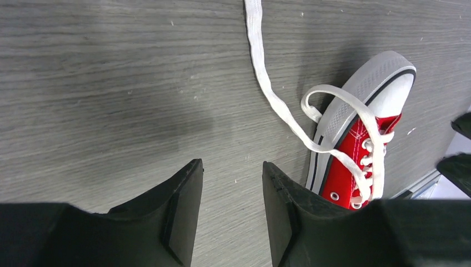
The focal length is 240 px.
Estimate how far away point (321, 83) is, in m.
0.213
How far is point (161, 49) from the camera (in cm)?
12.8
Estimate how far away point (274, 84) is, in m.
0.182
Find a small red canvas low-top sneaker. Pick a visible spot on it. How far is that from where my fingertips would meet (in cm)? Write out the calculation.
Where the fingertips would meet: pixel (230, 163), depth ≈ 14.9 cm
Small red canvas low-top sneaker: pixel (359, 119), depth ≈ 19.7 cm
Ahead = object depth − fingertip depth = 19.7 − 14.9 = 4.8 cm
Right of the fingertips ≈ 10.5 cm
Down from the fingertips ≈ -3.0 cm
Distance = √(ahead² + right² + down²) = √(4.8² + 10.5² + (-3.0)²) = 11.9 cm
